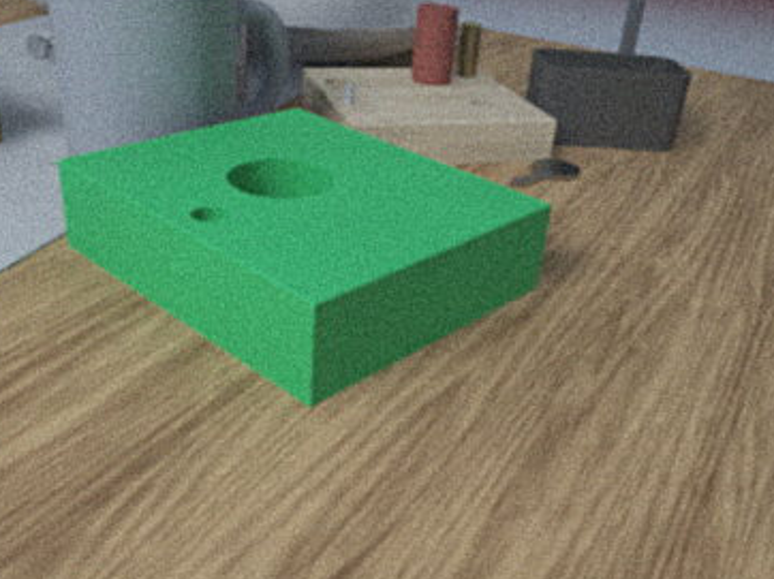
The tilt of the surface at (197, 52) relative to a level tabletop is 89 degrees.
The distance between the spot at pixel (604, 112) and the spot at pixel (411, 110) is 4.1 in.
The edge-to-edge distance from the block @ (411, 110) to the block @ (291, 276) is 1.2 in.
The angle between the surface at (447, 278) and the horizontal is 90 degrees.
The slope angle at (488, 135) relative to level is 90 degrees.
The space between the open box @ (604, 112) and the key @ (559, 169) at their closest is 1.2 in.
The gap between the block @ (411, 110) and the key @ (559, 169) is 0.2 in.
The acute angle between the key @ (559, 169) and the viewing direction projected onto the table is 33 degrees.
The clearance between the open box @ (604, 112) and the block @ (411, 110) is 0.2 in.
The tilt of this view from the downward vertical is 62 degrees.
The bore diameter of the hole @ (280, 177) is 1.5 in.
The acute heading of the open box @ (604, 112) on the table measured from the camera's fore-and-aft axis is 86 degrees.
